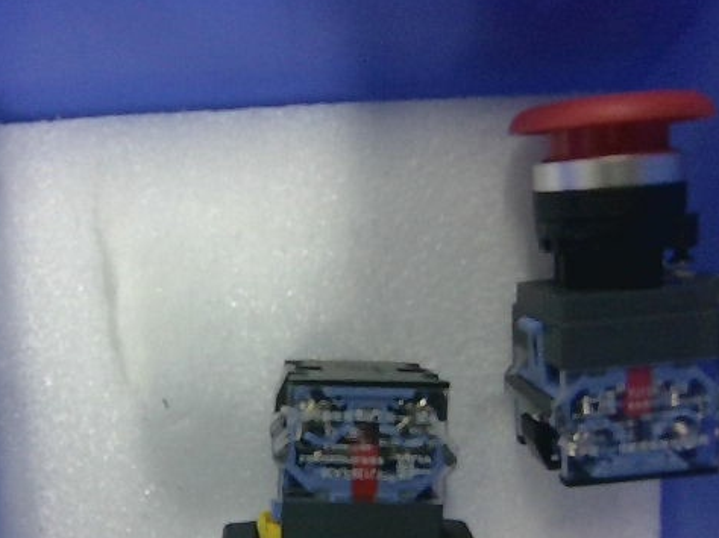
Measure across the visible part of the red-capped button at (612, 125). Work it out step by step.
Real size ≈ 1.2 cm
Edges: (610, 94), (615, 153)
Size in the image = sqrt((615 - 610)^2 + (153 - 94)^2) = 59 px
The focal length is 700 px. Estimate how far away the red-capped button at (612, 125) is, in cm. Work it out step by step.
Distance = focal length * real size / size in the image = 700 * 1.2 / 59 = 14.2 cm
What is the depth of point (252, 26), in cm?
14.5
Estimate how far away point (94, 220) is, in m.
0.17
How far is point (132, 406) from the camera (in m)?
0.18
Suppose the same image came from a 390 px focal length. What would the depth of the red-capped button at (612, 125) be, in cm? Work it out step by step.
Distance = focal length * real size / size in the image = 390 * 1.2 / 59 = 7.9 cm
